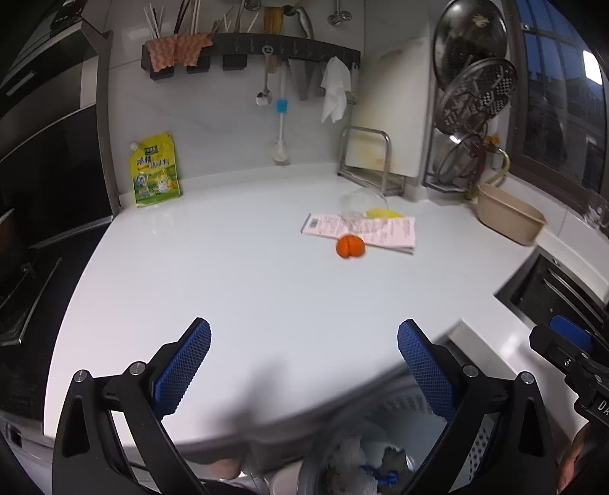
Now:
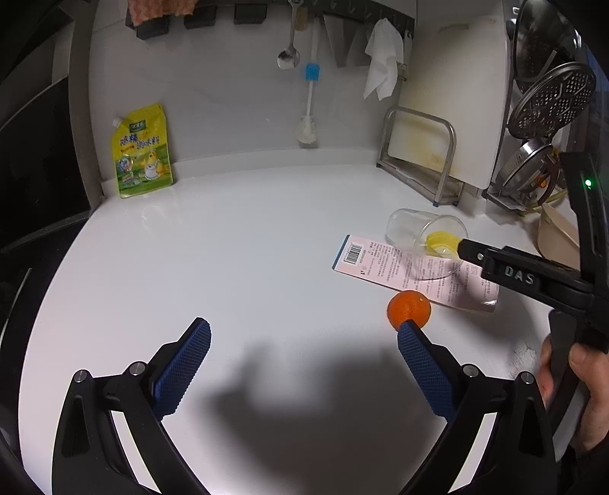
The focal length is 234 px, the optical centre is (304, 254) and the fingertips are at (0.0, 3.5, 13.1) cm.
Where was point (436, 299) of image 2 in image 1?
[370, 242]
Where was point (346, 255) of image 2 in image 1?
[309, 224]
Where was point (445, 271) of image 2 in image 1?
[376, 226]
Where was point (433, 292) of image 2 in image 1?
[368, 239]
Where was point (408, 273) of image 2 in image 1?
[351, 229]
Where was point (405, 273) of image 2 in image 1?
[349, 229]
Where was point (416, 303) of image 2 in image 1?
[351, 239]
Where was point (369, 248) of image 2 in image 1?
[324, 219]
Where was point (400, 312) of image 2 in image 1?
[342, 247]
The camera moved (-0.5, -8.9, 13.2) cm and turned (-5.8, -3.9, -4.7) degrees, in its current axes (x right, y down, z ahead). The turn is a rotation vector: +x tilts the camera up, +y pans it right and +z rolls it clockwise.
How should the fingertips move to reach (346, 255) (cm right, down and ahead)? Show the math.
Match in image 1: (309, 224)
Lens distortion: small
Corrected for the turn = (309, 224) rotated by (5.8, 3.9, 4.7) degrees = (329, 201)
Parallax in y = 201 - 255 = -54 px
Pixels from centre = 201 - 254 = -53 px
Depth = (focal length × move down - pixels from centre × move ahead) / parallax = (234 × (-8.9) - (-53) × 13.2) / (-54) = (-2082.6 - (-699.6)) / (-54) = -1383 / (-54) = 25.6 cm
Right of the camera = (x - centre x) × depth / focal length = (346 - 304) × 25.6 / 234 = 4.6 cm
Down from the camera = (y - centre y) × depth / focal length = (255 - 254) × 25.6 / 234 = 0.1 cm
From the fingertips = (right, down, depth) - fingertips = (4.6, 0.1, 25.6) - (0.0, 3.5, 13.1) = (4.6, -3.4, 12.5) cm
Between the fingers? no
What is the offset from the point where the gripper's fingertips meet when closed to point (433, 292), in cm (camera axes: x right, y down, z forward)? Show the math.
Match in image 1: (368, 239)
Lens distortion: too large to triangulate
Depth ≈ 21.2 cm
Right of the camera ≈ 13.2 cm
Down from the camera ≈ 3.9 cm
From the fingertips = (right, down, depth) - fingertips = (13.2, 3.9, 21.2) - (0.0, 3.5, 13.1) = (13.2, 0.4, 8.1) cm
Between the fingers? no
